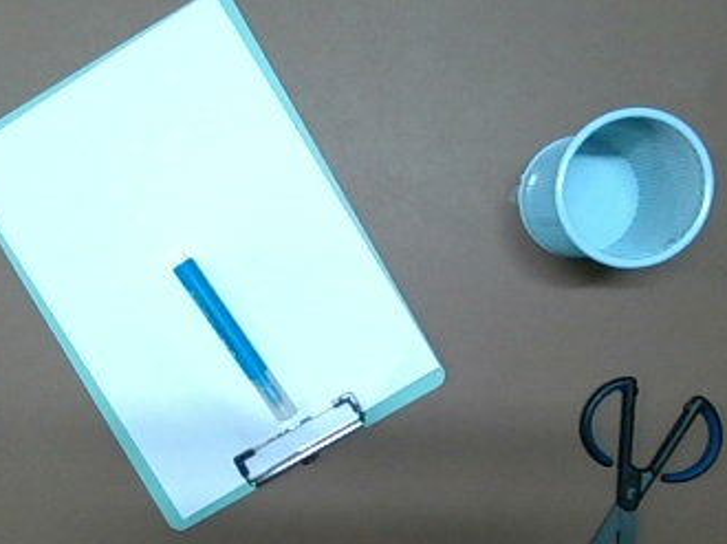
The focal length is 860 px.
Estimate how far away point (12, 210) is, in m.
0.589
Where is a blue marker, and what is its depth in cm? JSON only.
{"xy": [186, 272], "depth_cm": 57.6}
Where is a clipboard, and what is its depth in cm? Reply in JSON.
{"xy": [170, 153], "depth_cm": 58.1}
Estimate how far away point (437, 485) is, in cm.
59.9
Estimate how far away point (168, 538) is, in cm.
60.9
